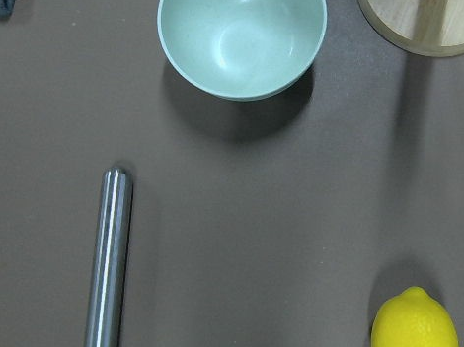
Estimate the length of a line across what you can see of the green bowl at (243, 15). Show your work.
True span: about 13.2 cm
Opposite edges: (157, 23), (326, 23)
Span in pixels = 326 - 157 = 169 px
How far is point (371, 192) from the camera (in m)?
0.40
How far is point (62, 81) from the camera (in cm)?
41.2
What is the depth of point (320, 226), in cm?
39.1
